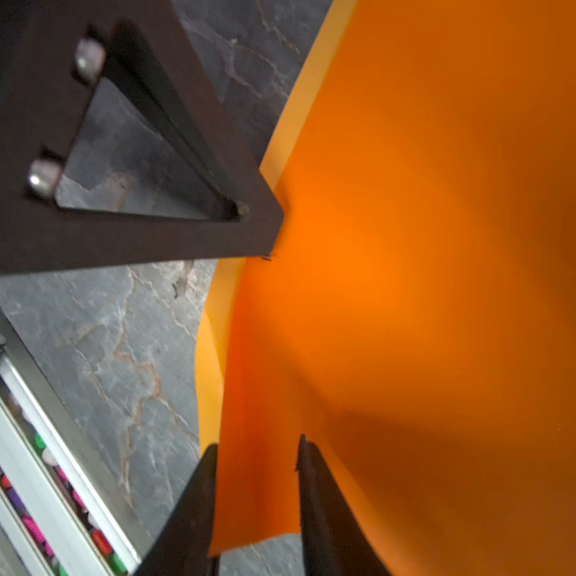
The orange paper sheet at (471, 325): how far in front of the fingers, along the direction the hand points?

1.8 cm along the approach axis.

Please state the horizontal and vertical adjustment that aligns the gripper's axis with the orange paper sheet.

The move is 6.4 cm to the right and 3.2 cm up.

